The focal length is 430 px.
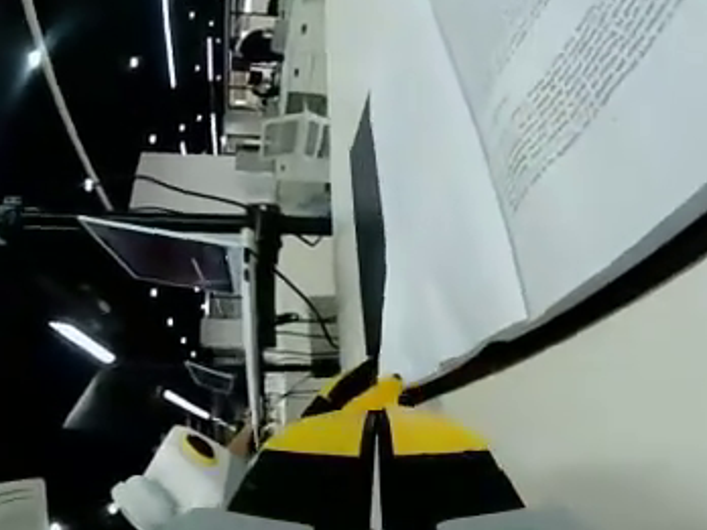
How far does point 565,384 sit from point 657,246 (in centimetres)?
6.7

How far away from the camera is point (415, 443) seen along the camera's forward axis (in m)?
0.09

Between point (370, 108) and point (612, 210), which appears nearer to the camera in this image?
point (612, 210)

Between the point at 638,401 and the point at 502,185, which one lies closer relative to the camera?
the point at 638,401

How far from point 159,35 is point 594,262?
5.72m

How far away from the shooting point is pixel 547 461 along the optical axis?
0.485 feet

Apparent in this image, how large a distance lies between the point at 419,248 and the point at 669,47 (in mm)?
211

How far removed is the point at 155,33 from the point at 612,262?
5.63 metres

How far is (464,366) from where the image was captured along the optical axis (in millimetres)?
228

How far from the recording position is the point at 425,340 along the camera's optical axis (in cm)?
26.3

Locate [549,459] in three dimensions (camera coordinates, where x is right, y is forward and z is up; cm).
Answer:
(7.7, 14.6, -8.0)

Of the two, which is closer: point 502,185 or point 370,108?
point 502,185

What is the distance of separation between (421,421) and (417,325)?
0.18 m

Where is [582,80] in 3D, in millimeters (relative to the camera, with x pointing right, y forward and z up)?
(74, 115, 58)

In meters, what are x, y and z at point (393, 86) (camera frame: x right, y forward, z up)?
(0.034, 0.347, 0.154)

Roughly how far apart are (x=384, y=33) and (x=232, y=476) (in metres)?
0.41

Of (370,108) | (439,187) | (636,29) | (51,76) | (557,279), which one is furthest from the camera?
(51,76)

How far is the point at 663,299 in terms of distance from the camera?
3.91 inches

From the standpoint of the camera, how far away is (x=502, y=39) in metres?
0.16

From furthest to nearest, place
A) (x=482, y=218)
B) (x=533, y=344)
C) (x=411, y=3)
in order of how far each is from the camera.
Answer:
(x=411, y=3) > (x=482, y=218) > (x=533, y=344)

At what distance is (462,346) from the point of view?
210mm

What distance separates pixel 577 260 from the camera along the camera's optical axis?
124 millimetres

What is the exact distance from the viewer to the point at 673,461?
88 millimetres
